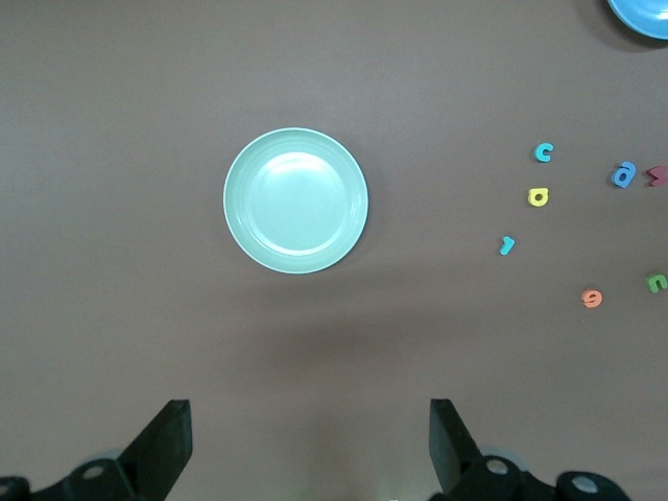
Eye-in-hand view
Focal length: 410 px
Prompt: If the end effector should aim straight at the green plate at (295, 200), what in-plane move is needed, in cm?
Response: 4.8 cm left; 10.2 cm up

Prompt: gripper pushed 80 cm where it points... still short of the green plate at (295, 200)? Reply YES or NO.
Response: NO

